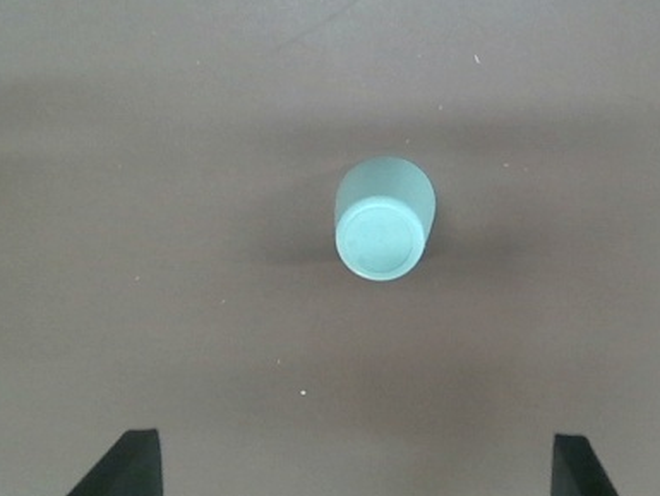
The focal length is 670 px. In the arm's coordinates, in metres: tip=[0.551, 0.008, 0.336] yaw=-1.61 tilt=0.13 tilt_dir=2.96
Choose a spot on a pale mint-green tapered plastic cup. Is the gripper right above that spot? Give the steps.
Pale mint-green tapered plastic cup: at (386, 205)
Spot straight below the gripper: (393, 204)
Error right in the image ~ -0.005 m
Error up in the image ~ 0.000 m
Image right, in the arm's axes = (cos(yaw), sin(yaw)) = (cos(-1.61), sin(-1.61)) = (-0.039, -0.999)
Image up, in the arm's axes = (-sin(yaw), cos(yaw)) = (0.999, -0.039)
Move = error right * image right + error up * image up = -0.005 * (-0.039, -0.999) + 0.000 * (0.999, -0.039) = (0.000, 0.005) m
Goal = tip + move = (0.551, 0.008) + (0.000, 0.005) = (0.551, 0.013) m
Distance to move = sqrt(0.000**2 + 0.005**2) = 0.005 m
Lined up (within 0.02 m)? 0.005 < 0.02, so yes
